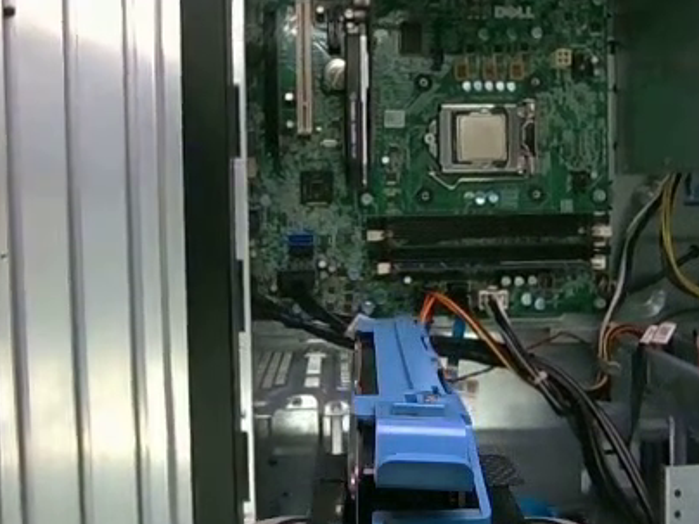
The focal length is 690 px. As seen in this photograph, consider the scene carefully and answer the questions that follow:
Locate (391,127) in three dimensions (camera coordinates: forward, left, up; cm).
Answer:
(45.4, -2.8, 9.0)

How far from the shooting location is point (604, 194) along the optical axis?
0.458 meters

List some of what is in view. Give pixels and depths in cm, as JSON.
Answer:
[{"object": "disk", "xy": [421, 476], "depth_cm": 12.9}]

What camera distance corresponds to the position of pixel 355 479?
0.461 ft

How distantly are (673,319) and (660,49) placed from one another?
0.612 ft

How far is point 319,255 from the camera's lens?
1.506 ft

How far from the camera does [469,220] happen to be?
455mm

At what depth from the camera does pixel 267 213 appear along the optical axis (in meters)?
0.456

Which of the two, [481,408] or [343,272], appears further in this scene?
[481,408]

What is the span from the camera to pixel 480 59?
0.451 metres

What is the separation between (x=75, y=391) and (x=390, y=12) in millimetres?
337

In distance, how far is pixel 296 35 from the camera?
44.3cm

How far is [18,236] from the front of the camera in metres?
0.473

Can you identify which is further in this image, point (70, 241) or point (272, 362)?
point (70, 241)

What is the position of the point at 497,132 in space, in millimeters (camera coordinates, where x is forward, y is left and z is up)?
(451, -99, 87)

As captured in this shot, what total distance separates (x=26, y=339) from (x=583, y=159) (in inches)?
15.80

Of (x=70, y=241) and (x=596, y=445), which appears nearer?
(x=596, y=445)

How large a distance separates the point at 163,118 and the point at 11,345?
0.618ft
